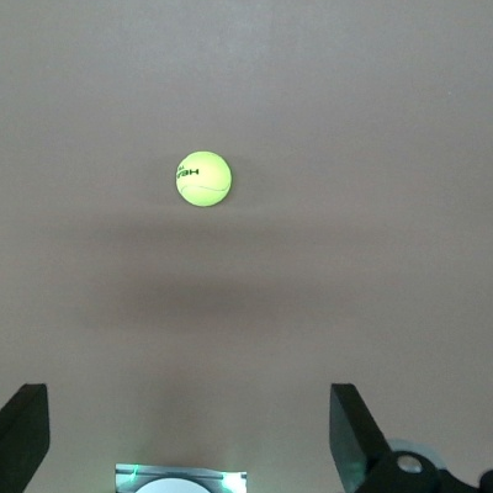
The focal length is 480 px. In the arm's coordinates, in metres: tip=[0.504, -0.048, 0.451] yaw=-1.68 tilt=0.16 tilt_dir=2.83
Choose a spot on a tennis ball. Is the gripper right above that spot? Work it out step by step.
Tennis ball: at (205, 171)
Spot straight below the gripper: (222, 180)
Offset right in the picture ≈ -0.020 m
Offset up in the picture ≈ 0.012 m
Picture right, in the arm's axes = (cos(yaw), sin(yaw)) = (cos(-1.68), sin(-1.68)) = (-0.109, -0.994)
Picture up, in the arm's axes = (-sin(yaw), cos(yaw)) = (0.994, -0.109)
Move = offset right × picture right + offset up × picture up = -0.020 × (-0.109, -0.994) + 0.012 × (0.994, -0.109) = (0.014, 0.019) m
Goal = tip + move = (0.504, -0.048) + (0.014, 0.019) = (0.518, -0.029) m
Distance to move = √(0.014² + 0.019²) = 0.024 m
Lined up (within 0.02 m)? 0.024 ≥ 0.02, so no
